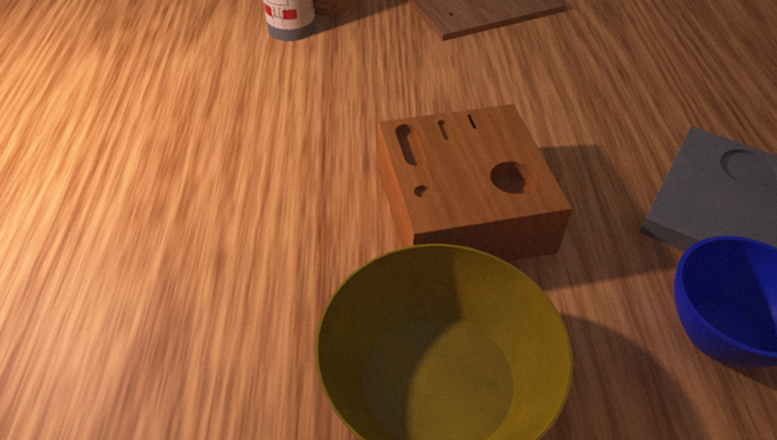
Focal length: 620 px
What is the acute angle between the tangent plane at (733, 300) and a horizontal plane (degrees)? 56
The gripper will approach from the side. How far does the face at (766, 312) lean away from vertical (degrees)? 32
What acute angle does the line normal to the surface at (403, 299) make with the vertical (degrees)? 53
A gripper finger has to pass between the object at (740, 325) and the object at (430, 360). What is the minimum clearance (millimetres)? 88
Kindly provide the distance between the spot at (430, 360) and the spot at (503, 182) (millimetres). 164
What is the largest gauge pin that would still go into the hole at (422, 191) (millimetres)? 13
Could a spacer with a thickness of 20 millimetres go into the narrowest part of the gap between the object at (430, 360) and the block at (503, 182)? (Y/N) N.
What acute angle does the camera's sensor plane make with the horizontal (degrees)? 42
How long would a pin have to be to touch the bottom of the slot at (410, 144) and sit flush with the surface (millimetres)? 8
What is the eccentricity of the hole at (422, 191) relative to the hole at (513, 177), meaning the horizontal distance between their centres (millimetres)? 74
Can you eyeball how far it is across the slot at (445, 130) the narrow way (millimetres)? 8
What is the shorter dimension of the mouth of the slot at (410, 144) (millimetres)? 18
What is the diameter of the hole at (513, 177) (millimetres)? 37
